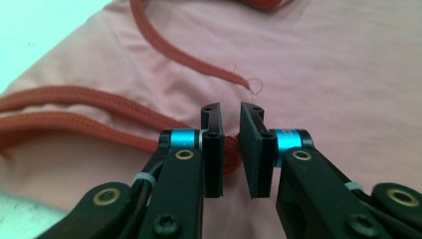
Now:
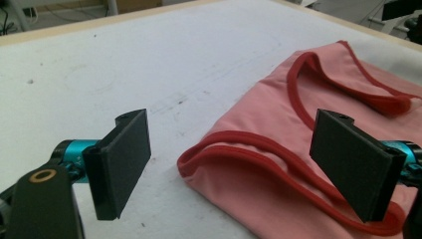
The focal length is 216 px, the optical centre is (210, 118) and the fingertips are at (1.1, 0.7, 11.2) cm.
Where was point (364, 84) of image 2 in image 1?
out of view
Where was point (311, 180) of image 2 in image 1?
[143, 122]
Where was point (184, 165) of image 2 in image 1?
out of view
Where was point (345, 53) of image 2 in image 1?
out of view
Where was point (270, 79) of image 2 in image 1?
[112, 2]
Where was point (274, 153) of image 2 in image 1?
[84, 104]
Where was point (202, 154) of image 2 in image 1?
out of view
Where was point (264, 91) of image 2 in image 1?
[99, 20]
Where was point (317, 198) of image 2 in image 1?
[149, 143]
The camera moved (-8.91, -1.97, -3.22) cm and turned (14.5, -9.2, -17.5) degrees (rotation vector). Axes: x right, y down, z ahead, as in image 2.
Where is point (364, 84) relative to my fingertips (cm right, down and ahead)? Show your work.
Same point in image 1: out of view, so can't triangulate
Depth ≈ 26.4 cm
Right of the camera ≈ 19.1 cm
Down from the camera ≈ -4.3 cm
From the fingertips = (right, down, depth) - fingertips = (19.1, -4.3, 26.4) - (1.1, 0.7, 11.2) = (18.0, -5.0, 15.2) cm
Between the fingers? no
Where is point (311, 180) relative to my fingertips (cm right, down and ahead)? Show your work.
Same point in image 1: (143, 122)
Lens distortion: small
Corrected for the turn = (143, 122) rotated by (-14.5, 9.2, 17.5) degrees = (172, 161)
Parallax in x = 172 - 311 = -139 px
Pixels from centre = 172 - 210 = -38 px
Depth = (focal length · move right - pixels from centre · move ahead) / parallax = (216 · (-8.91) - (-38) · (-3.22)) / (-139) = (-1924.56 - 122.36) / (-139) = -2046.92 / (-139) = 14.7 cm
Right of the camera = (x - centre x) · depth / focal length = (311 - 210) · 14.7 / 216 = 6.9 cm
Down from the camera = (y - centre y) · depth / focal length = (180 - 118) · 14.7 / 216 = 4.2 cm
From the fingertips = (right, down, depth) - fingertips = (6.9, 4.2, 14.7) - (1.1, 0.7, 11.2) = (5.8, 3.5, 3.5) cm
Between the fingers? no
